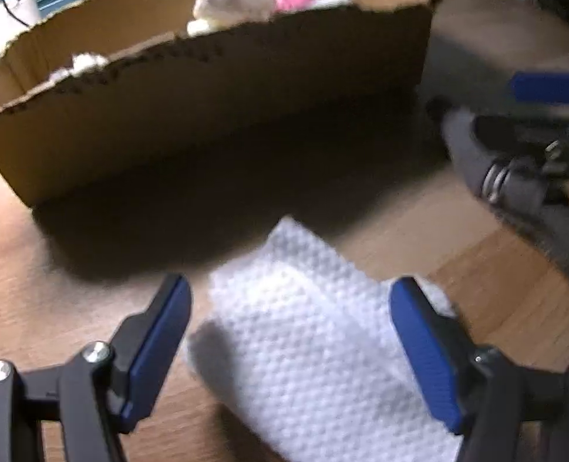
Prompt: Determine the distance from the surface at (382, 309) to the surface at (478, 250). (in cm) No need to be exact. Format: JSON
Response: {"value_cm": 6}

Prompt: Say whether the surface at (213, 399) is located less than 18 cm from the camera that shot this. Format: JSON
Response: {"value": true}

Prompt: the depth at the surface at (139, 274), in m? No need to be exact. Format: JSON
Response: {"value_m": 0.14}

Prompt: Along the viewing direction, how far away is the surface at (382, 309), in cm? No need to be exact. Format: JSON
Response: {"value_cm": 12}

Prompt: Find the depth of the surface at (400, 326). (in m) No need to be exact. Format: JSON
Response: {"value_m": 0.11}

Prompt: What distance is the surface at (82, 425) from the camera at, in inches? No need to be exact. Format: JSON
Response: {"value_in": 2}

